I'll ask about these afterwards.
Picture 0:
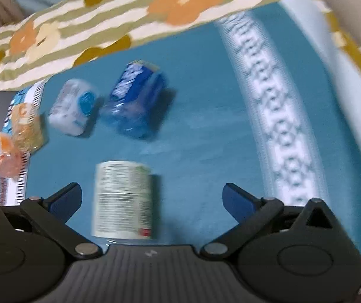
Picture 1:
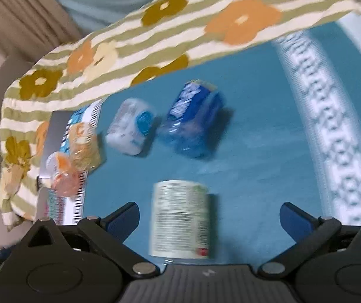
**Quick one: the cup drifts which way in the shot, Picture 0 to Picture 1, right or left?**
right

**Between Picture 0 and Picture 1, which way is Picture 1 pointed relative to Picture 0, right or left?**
left

